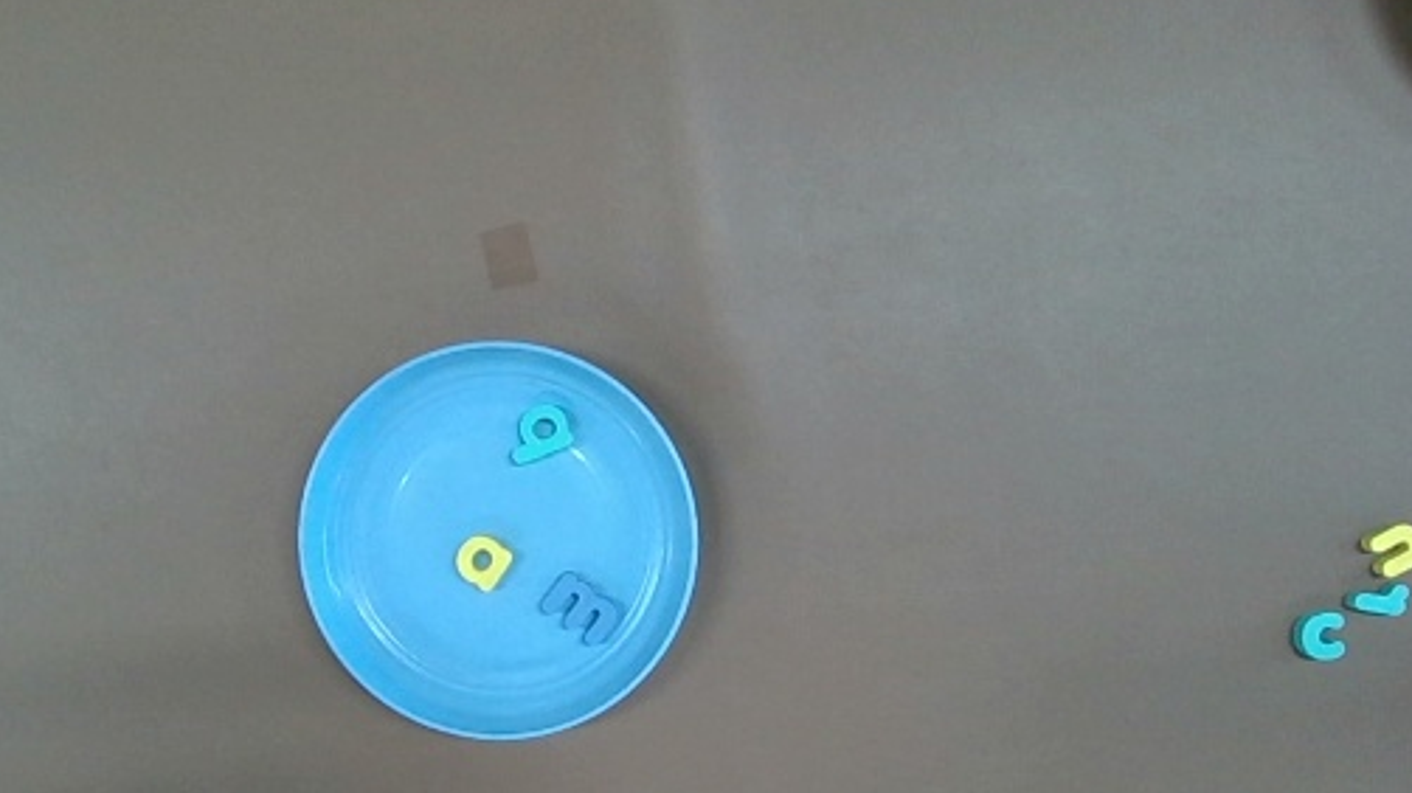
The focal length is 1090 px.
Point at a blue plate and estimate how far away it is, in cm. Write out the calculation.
Pixel: (496, 510)
Edges: (299, 541), (696, 541)
Apparent size = 696 - 299 = 397 px
Real size ~ 19.6 cm
Distance = focal length * real size / apparent size = 1090 * 19.6 / 397 = 53.8 cm
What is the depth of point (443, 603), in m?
0.559
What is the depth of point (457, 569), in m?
0.557
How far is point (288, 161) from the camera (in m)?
0.547
